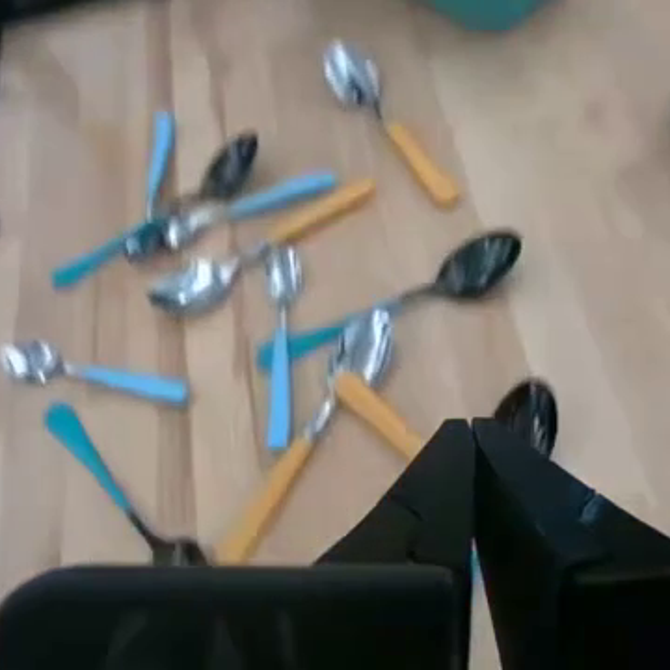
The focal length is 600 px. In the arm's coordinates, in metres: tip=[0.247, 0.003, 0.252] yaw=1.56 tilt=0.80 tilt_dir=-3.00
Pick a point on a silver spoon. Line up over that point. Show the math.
Silver spoon: at (30, 361)
Going straight down, the gripper lands at: (501, 560)
Gap right in the picture ≈ -0.339 m
Gap up in the picture ≈ 0.139 m
Picture right, in the arm's axes = (cos(yaw), sin(yaw)) = (cos(1.56), sin(1.56)) = (0.011, 1.000)
Picture up, in the arm's axes = (-sin(yaw), cos(yaw)) = (-1.000, 0.011)
Move = gap right * picture right + gap up * picture up = -0.339 * (0.011, 1.000) + 0.139 * (-1.000, 0.011) = (-0.143, -0.337) m
Target = tip + move = (0.247, 0.003) + (-0.143, -0.337) = (0.104, -0.334) m
Distance to move = sqrt((-0.143)^2 + (-0.337)^2) = 0.366 m
Lined up already (within 0.02 m)? 0.366 >= 0.02, so no
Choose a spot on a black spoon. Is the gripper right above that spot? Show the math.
Black spoon: at (473, 268)
Going straight down, the gripper lands at: (501, 560)
Gap right in the picture ≈ -0.008 m
Gap up in the picture ≈ 0.187 m
Picture right, in the arm's axes = (cos(yaw), sin(yaw)) = (cos(1.56), sin(1.56)) = (0.011, 1.000)
Picture up, in the arm's axes = (-sin(yaw), cos(yaw)) = (-1.000, 0.011)
Move = gap right * picture right + gap up * picture up = -0.008 * (0.011, 1.000) + 0.187 * (-1.000, 0.011) = (-0.187, -0.006) m
Target = tip + move = (0.247, 0.003) + (-0.187, -0.006) = (0.060, -0.003) m
Distance to move = sqrt((-0.187)^2 + (-0.006)^2) = 0.187 m
Lined up (within 0.02 m)? 0.187 >= 0.02, so no
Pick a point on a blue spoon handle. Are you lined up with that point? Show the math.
Blue spoon handle: at (64, 425)
Going straight down, the gripper lands at: (501, 560)
Gap right in the picture ≈ -0.301 m
Gap up in the picture ≈ 0.091 m
Picture right, in the arm's axes = (cos(yaw), sin(yaw)) = (cos(1.56), sin(1.56)) = (0.011, 1.000)
Picture up, in the arm's axes = (-sin(yaw), cos(yaw)) = (-1.000, 0.011)
Move = gap right * picture right + gap up * picture up = -0.301 * (0.011, 1.000) + 0.091 * (-1.000, 0.011) = (-0.094, -0.300) m
Target = tip + move = (0.247, 0.003) + (-0.094, -0.300) = (0.153, -0.297) m
Distance to move = sqrt((-0.094)^2 + (-0.300)^2) = 0.314 m
Lined up (within 0.02 m)? 0.314 >= 0.02, so no
